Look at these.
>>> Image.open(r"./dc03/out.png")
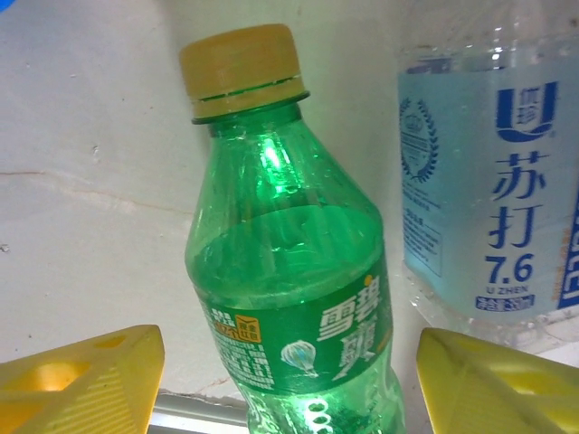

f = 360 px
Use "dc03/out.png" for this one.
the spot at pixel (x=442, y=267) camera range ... 121 millimetres
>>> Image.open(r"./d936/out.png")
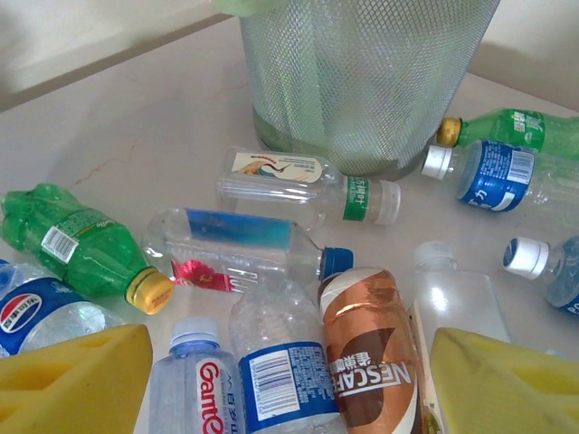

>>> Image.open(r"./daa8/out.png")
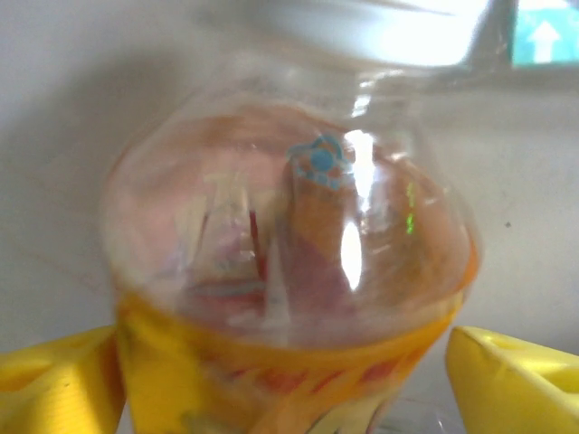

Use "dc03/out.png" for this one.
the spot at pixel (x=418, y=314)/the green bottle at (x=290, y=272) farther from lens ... The spot at pixel (x=418, y=314)
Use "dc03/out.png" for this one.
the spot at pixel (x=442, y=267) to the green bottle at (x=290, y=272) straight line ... 62 millimetres
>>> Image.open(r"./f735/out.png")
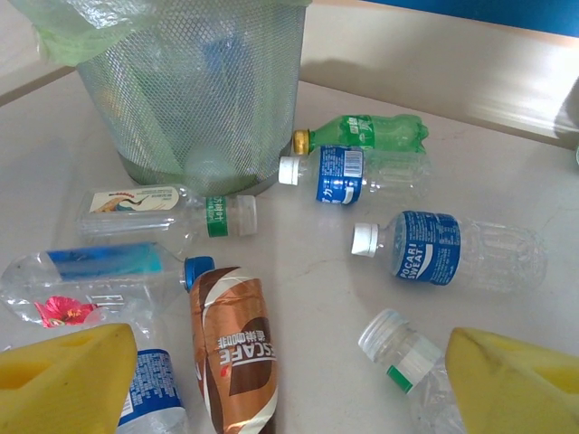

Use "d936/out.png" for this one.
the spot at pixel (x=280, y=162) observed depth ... 314 millimetres
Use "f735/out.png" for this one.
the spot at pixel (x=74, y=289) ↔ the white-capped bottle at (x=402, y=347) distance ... 252 millimetres
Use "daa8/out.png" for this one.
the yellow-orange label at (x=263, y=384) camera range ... 69 millimetres
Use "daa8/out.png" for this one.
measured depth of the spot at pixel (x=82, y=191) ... 108 millimetres
